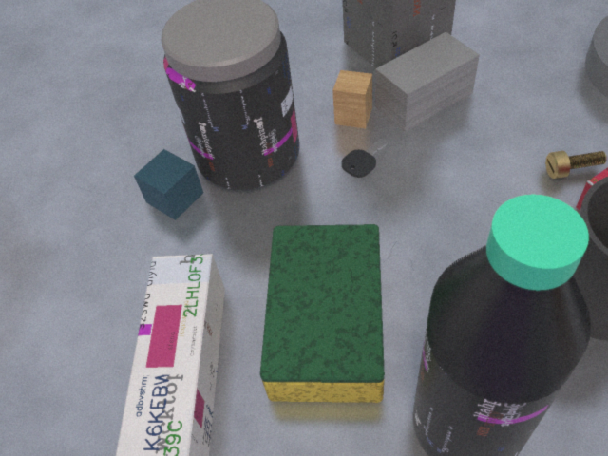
the bottle at (503, 332) z distance from camera: 22 centimeters.
lens-to-sponge at (324, 315) distance: 35 centimeters.
the key at (362, 160) camera range: 46 centimeters.
depth to the bolt at (565, 163): 43 centimeters.
the point at (290, 3) observed depth: 60 centimeters.
nearest pick (the point at (183, 442), the point at (73, 207)): The point at (183, 442).
measured depth of the point at (354, 25): 52 centimeters.
